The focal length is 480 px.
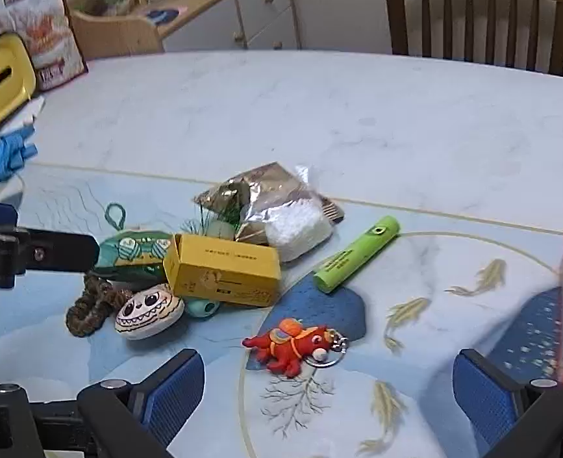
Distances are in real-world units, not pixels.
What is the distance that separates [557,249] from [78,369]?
37.7cm

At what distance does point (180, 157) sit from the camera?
0.52m

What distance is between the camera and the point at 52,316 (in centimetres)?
38.0

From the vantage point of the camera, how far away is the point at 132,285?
0.36 meters

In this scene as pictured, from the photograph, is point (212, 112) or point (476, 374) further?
point (212, 112)

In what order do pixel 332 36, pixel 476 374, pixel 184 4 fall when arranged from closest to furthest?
pixel 476 374
pixel 184 4
pixel 332 36

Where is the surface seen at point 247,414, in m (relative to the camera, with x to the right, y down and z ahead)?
(-0.023, 0.115, 0.287)

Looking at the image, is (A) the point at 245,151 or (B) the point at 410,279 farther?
(A) the point at 245,151

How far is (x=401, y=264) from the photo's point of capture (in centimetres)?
35.3

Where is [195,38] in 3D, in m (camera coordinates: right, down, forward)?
(-0.175, -0.376, 0.903)

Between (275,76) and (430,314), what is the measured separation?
423mm

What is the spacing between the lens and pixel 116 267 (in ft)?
1.13

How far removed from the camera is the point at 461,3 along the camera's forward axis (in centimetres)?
102.7

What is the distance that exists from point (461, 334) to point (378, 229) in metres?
0.10

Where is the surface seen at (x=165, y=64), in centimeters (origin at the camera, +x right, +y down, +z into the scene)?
(-19.3, -26.8, 75.1)

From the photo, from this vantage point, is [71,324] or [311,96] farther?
[311,96]

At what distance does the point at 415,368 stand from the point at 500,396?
0.662 feet

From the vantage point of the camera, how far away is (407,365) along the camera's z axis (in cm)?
29.1

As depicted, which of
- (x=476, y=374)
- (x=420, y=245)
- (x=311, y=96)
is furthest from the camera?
(x=311, y=96)

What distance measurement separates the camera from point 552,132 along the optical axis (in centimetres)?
44.1

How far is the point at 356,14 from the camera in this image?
1237mm

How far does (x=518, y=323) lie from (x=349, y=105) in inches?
13.00

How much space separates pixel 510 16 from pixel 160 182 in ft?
3.10
